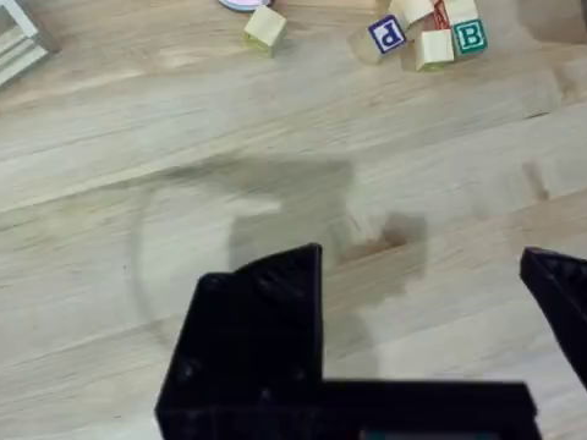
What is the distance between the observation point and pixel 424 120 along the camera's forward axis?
454 mm

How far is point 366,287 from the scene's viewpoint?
17.69 inches

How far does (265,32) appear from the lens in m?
0.416

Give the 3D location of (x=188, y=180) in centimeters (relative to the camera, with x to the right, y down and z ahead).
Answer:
(-10.1, -3.9, 44.3)

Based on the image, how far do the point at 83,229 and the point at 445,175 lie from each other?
0.362 meters

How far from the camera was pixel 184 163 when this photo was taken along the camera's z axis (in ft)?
1.453

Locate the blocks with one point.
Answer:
[434,50]

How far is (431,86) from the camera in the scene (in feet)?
1.493

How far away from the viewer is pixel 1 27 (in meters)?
0.422

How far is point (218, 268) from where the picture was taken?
44.3 centimetres

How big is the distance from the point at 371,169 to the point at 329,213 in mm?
62

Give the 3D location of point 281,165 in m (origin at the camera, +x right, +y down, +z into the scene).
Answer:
(-0.011, -0.054, 0.447)

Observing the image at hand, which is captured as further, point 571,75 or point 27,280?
point 571,75

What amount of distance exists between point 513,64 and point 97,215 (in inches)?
17.70

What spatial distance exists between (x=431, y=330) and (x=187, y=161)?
29.9 centimetres

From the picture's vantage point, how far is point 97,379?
0.437 meters
